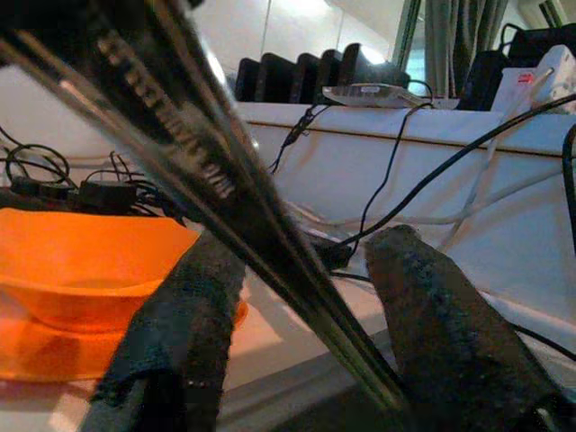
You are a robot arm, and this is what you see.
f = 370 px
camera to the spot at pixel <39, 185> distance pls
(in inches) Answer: 20.8 in
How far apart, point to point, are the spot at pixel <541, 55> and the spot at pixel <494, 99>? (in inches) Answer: 2.3 in
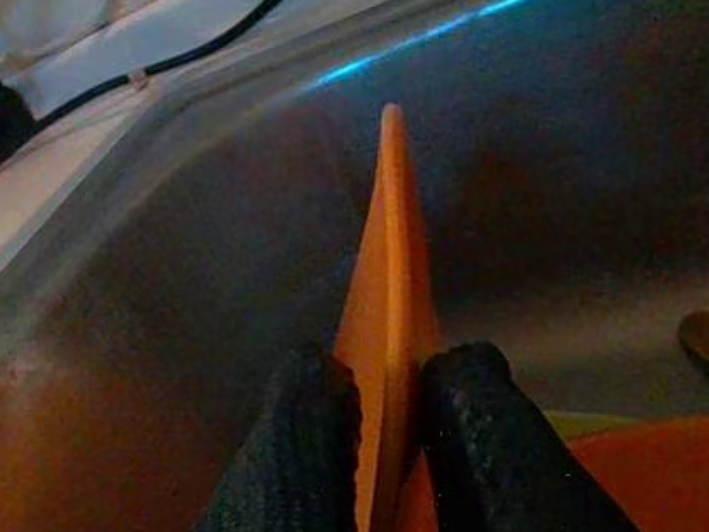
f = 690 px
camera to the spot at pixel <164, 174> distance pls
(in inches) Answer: 11.1 in
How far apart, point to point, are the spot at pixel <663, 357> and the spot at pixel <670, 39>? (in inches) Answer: 5.4 in
